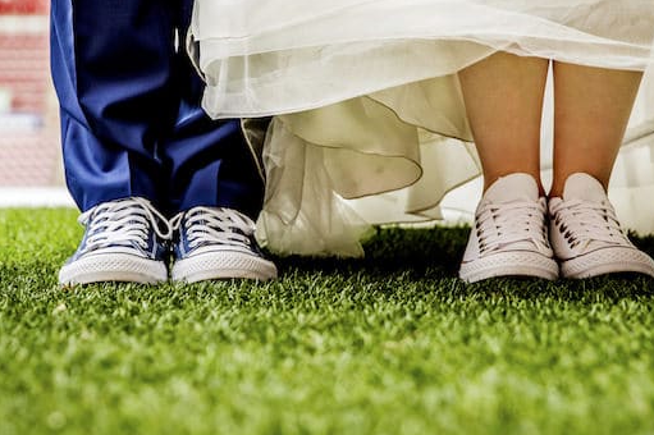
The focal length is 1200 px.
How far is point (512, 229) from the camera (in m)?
1.188
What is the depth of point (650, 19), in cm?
118.0
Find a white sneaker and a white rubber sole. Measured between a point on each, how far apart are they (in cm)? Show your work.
White sneaker: pixel (591, 233), depth ≈ 119.3 cm
White rubber sole: pixel (223, 268), depth ≈ 118.2 cm
Offset in the image plane ≈ 36.7 cm
Depth offset = 119.3 - 118.2 = 1.1 cm
Distance = √(offset in the image plane² + depth offset²) = √(36.7² + 1.1²) = 36.7 cm
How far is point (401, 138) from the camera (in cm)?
131.5
